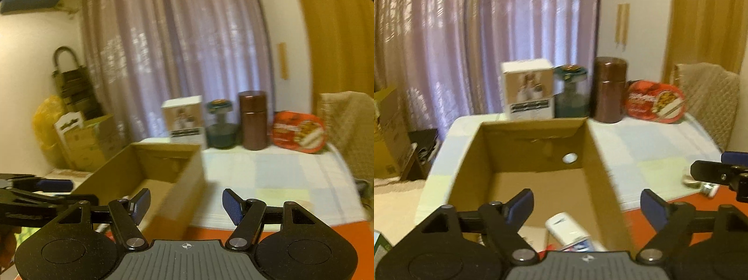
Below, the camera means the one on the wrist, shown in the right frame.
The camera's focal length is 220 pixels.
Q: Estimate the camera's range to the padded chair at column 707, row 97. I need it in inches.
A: 31.7
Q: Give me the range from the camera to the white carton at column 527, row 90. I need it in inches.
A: 21.6
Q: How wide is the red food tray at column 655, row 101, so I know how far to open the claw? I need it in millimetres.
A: 133
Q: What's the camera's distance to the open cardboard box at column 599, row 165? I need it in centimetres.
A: 33.3
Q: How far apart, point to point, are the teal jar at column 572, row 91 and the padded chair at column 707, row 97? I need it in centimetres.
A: 58.2
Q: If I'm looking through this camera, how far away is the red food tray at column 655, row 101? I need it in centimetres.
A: 69.1
